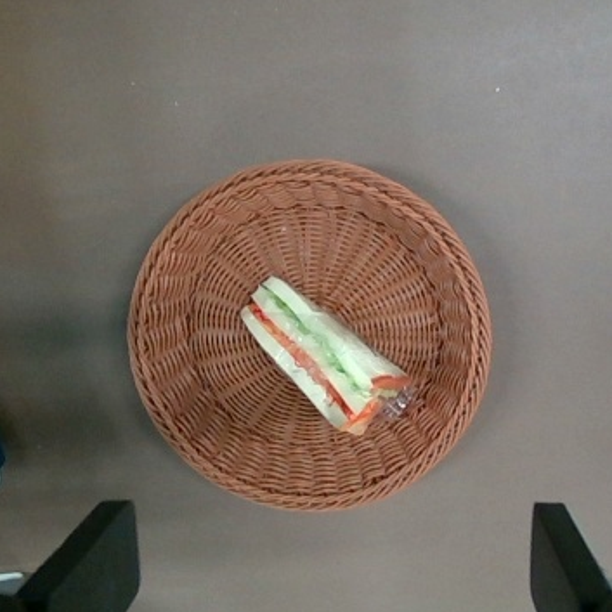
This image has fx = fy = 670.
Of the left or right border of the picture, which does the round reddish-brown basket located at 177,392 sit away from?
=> right
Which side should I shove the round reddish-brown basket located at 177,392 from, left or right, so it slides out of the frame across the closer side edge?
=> right
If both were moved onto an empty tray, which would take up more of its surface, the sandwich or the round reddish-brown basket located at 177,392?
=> the round reddish-brown basket
